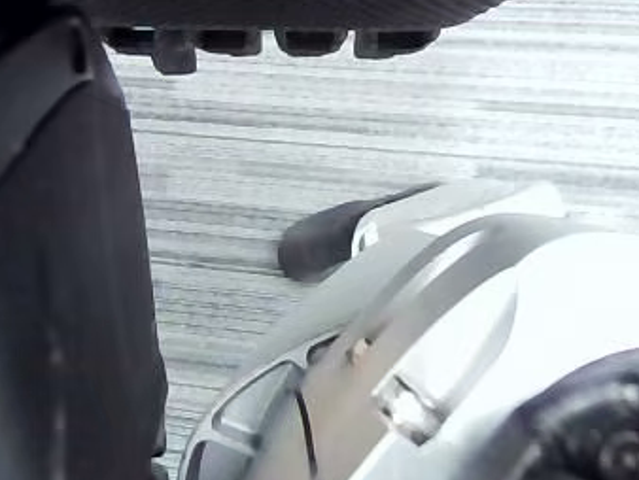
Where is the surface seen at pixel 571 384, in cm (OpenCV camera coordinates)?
(2.4, 1.4, 6.3)

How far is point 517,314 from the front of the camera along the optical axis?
68 millimetres

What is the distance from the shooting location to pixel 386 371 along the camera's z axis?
0.073m

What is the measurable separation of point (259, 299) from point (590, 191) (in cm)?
32.8

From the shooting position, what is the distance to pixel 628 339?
6.8cm

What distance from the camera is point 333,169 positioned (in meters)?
0.580

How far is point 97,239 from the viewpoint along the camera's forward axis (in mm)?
64

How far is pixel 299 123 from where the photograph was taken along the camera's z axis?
22.84 inches

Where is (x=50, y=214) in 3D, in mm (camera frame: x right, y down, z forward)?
(-27, -2, 54)

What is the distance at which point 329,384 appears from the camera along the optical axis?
87mm

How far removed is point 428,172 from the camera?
0.582 metres

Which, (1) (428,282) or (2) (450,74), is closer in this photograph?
(1) (428,282)

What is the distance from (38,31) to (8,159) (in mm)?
14

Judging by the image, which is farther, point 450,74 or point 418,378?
point 450,74

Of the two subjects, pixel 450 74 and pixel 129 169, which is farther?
pixel 450 74

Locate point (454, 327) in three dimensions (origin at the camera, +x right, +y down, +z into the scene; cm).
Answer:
(1.5, 1.0, 6.9)

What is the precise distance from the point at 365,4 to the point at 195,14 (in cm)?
2.3

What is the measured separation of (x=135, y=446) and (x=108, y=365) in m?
0.013

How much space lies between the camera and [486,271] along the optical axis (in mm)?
74

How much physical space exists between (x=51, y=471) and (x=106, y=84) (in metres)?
0.044

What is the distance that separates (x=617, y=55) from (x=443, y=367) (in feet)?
2.014
